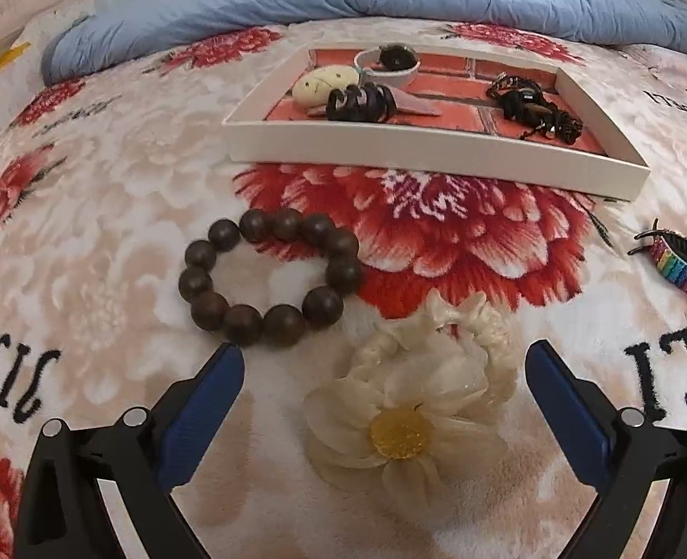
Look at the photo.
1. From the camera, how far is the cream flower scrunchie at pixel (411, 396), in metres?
The cream flower scrunchie at pixel (411, 396) sits about 0.112 m away.
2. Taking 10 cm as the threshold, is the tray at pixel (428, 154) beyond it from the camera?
yep
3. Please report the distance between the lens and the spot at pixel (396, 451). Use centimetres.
10.3 cm.
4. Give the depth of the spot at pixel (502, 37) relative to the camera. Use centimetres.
49.5 cm, roughly.
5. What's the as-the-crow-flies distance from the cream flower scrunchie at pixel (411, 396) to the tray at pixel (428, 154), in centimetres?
16.3 cm
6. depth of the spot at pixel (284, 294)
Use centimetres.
I'd say 17.5 cm.
